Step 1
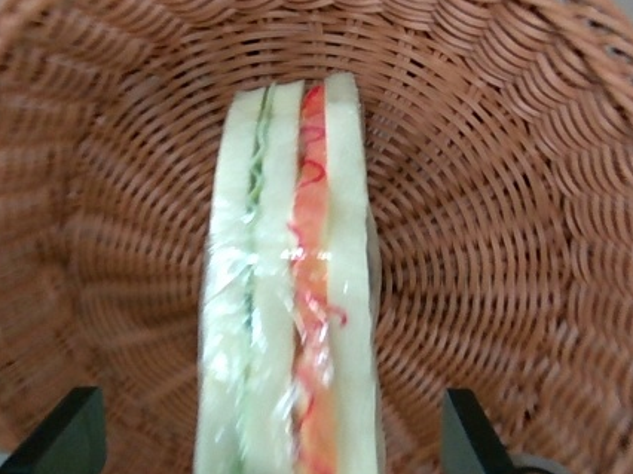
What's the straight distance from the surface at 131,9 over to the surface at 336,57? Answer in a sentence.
The actual distance between the surface at 131,9 and the surface at 336,57 is close to 7.7 centimeters.

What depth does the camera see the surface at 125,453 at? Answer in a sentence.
The surface at 125,453 appears at a camera distance of 27.3 centimeters.

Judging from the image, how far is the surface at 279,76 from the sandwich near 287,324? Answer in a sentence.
The direct distance between the surface at 279,76 and the sandwich near 287,324 works out to 11.1 centimeters.

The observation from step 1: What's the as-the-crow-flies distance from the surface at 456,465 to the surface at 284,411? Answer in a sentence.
The surface at 456,465 and the surface at 284,411 are 4.6 centimeters apart.

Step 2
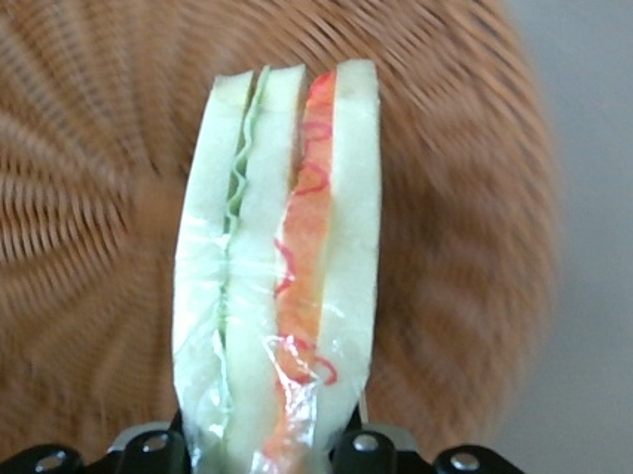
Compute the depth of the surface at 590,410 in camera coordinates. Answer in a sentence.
The depth at the surface at 590,410 is 27.6 centimeters.

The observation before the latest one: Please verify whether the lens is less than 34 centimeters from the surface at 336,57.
yes

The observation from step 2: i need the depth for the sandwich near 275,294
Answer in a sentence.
The depth of the sandwich near 275,294 is 12.8 centimeters.

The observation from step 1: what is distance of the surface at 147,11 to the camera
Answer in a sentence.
The distance from the camera to the surface at 147,11 comes out to 20.5 centimeters.

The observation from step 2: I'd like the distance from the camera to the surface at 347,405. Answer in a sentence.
Relative to the camera, the surface at 347,405 sits at a depth of 12.3 centimeters.

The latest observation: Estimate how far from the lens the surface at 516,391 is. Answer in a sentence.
Seen from the camera, the surface at 516,391 lies at a depth of 27.6 centimeters.

